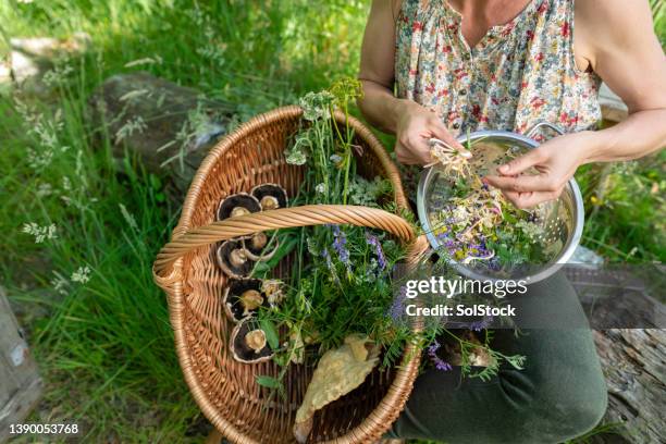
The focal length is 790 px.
Q: distance between the woven basket handle at column 272, row 224 and the metal colander at column 484, row 163? Give it in cm. A rough figure will do.
Answer:
40 cm
Farther one, the woven basket handle at column 272, row 224 or the basket rim at column 270, row 120?
Answer:
the basket rim
Does the metal colander at column 484, row 163 appear closer to the camera than the spot at column 96, row 349 in this picture? Return a boolean.
Answer:
true
